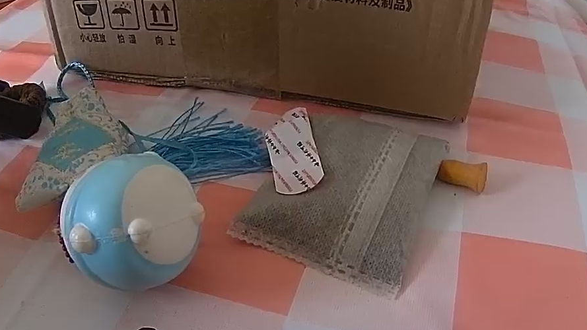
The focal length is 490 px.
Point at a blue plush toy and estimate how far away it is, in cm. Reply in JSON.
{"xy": [131, 216], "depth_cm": 13.9}
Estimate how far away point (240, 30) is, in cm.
23.3
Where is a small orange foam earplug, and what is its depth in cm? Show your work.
Pixel: (453, 171)
Endpoints: (440, 165), (486, 179)
Apparent size = sqrt((486 - 440)^2 + (179 - 165)^2) = 48 px
True size: about 2.2 cm
Depth = focal length * true size / apparent size = 490 * 2.2 / 48 = 22.5 cm
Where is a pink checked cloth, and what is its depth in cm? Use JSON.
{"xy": [574, 258], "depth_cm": 18.6}
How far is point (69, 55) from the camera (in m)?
0.264
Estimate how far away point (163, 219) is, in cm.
14.5
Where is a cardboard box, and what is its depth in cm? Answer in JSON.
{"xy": [380, 22], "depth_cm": 21.5}
